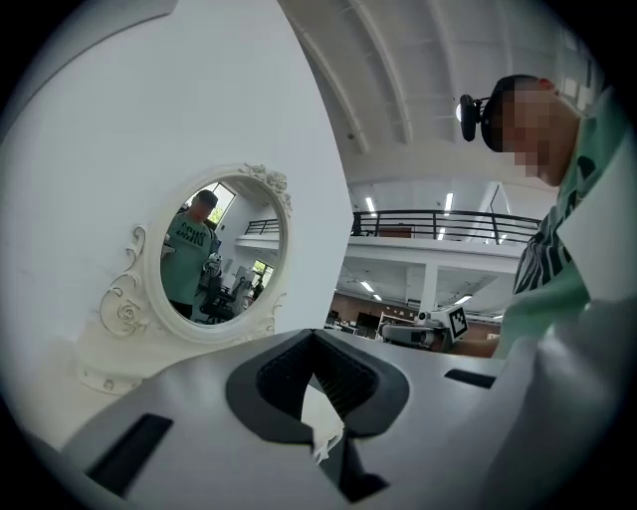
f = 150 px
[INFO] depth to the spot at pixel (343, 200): 47.9 inches
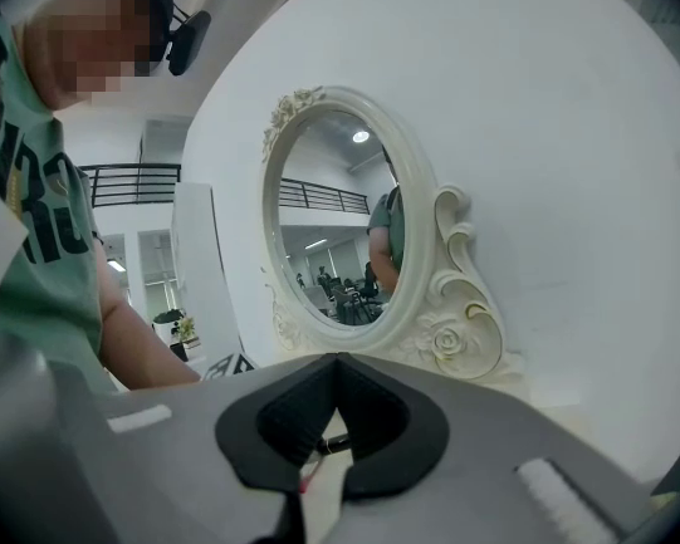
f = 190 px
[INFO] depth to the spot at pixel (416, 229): 11.0 inches
